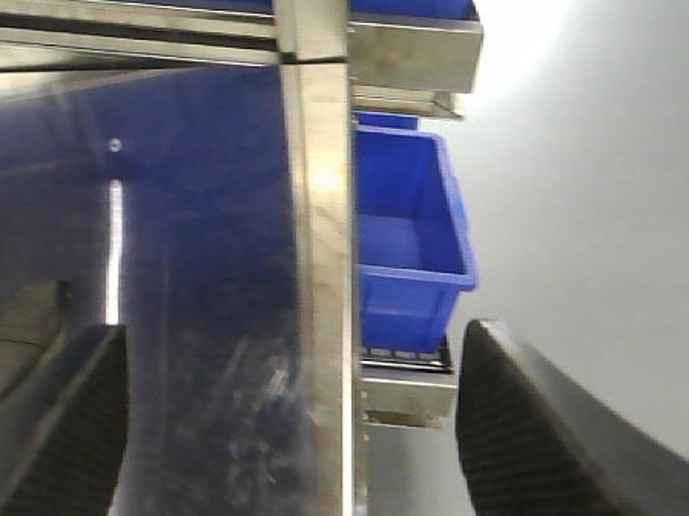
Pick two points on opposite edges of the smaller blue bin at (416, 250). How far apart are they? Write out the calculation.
Real span ≈ 39.2 cm
Edge pixels: (413, 132), (420, 352)
Span in pixels = √((420 − 413)² + (352 − 132)²) = 220 px
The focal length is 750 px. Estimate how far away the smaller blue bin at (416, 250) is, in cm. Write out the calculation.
Distance = focal length × real span ÷ span in pixels = 750 × 39.2 ÷ 220 = 133.6 cm
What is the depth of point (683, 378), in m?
1.277
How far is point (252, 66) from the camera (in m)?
0.687
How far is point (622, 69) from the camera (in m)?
2.033
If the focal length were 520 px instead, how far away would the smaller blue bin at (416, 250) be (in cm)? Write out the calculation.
Distance = focal length × real span ÷ span in pixels = 520 × 39.2 ÷ 220 = 92.7 cm
